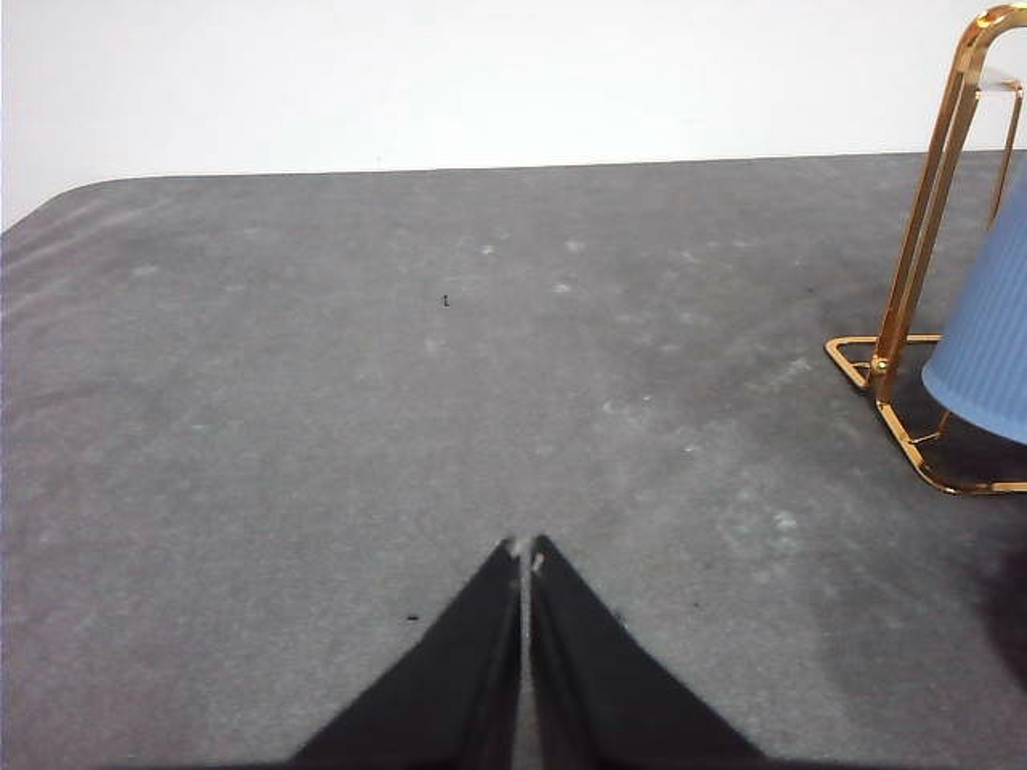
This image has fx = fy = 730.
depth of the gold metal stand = 29 centimeters.
